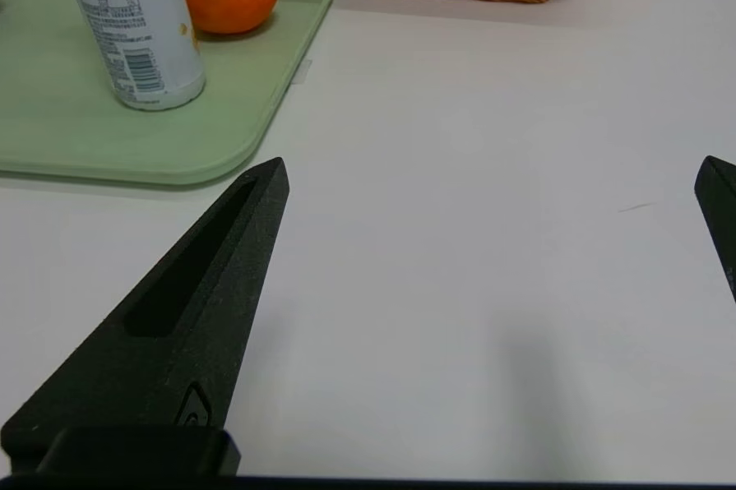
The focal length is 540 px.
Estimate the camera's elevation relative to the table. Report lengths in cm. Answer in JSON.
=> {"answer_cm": 18.2}
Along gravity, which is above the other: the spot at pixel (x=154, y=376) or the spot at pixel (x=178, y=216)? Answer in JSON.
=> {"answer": "spot at pixel (x=154, y=376)"}
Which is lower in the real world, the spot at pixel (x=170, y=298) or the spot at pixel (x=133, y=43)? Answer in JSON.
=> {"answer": "spot at pixel (x=133, y=43)"}
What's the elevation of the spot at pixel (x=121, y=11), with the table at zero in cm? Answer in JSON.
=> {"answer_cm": 6.3}
